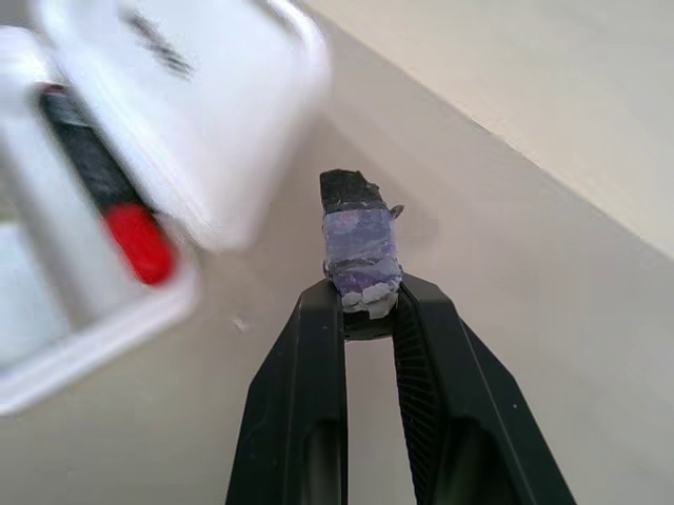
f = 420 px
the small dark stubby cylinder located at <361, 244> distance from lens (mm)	89
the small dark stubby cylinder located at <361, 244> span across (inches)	0.6
